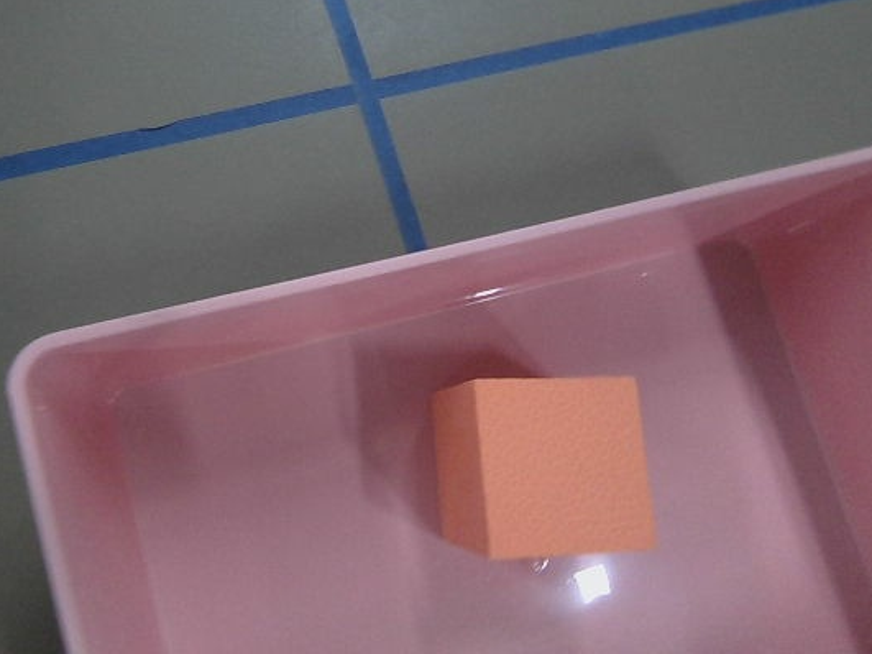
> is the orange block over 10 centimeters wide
no
